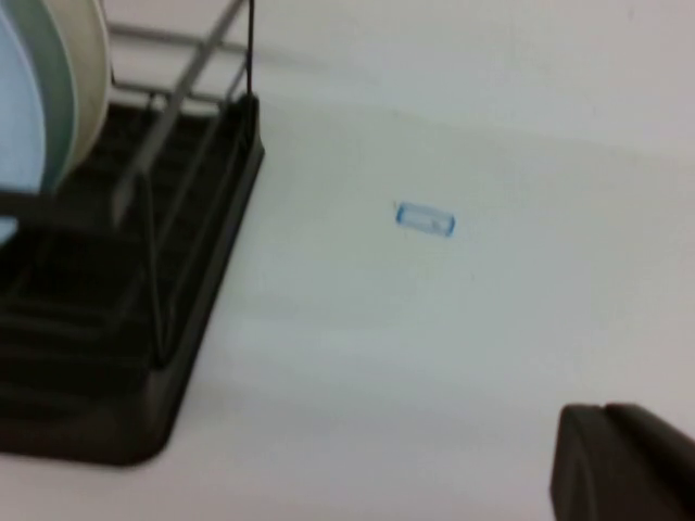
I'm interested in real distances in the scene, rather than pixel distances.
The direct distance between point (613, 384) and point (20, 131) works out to 30 centimetres.
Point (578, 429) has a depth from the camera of 11 centimetres.
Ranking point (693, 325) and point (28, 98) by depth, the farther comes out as point (693, 325).
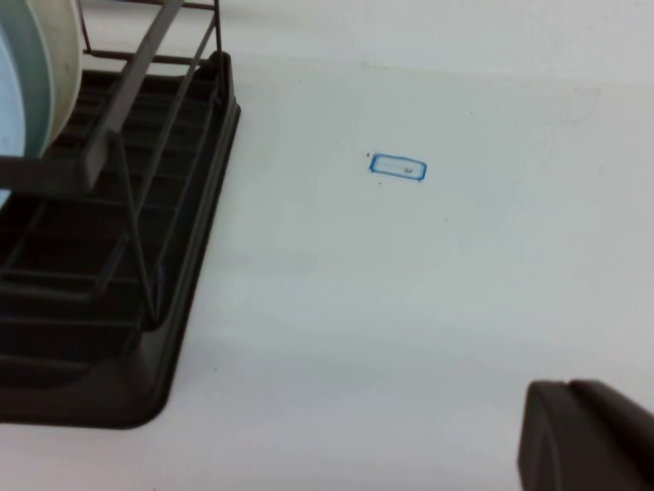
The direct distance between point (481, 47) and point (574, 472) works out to 50 centimetres.
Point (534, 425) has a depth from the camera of 11 centimetres.
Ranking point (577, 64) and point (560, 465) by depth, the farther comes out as point (577, 64).
